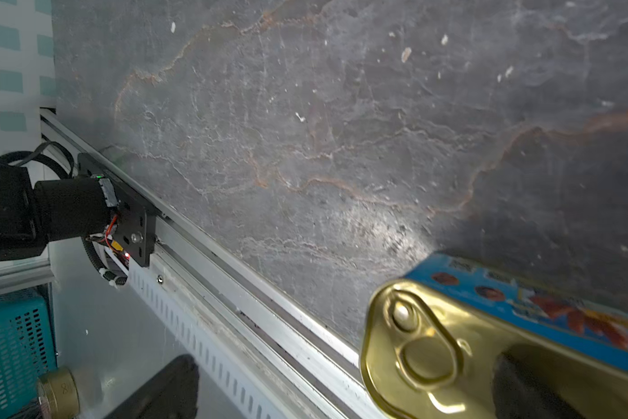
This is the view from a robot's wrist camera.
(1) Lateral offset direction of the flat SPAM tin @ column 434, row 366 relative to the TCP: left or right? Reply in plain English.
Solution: Right!
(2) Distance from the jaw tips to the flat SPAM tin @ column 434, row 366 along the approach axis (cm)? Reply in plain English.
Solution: Roughly 0.9 cm ahead of the tips.
